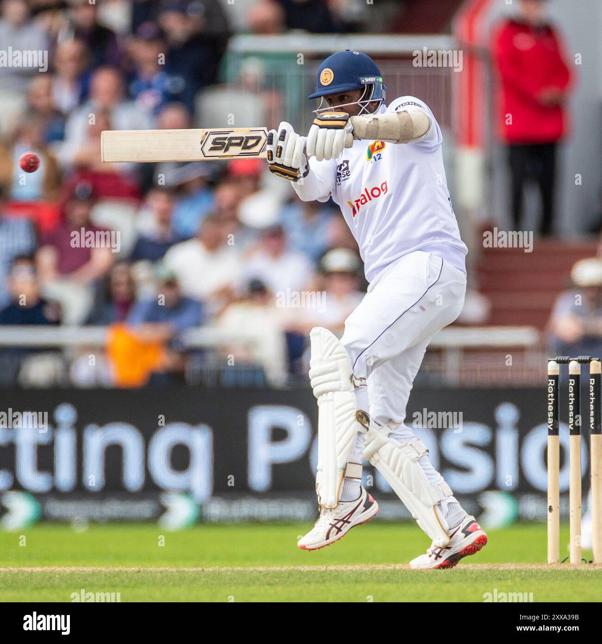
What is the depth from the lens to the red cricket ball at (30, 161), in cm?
693.0
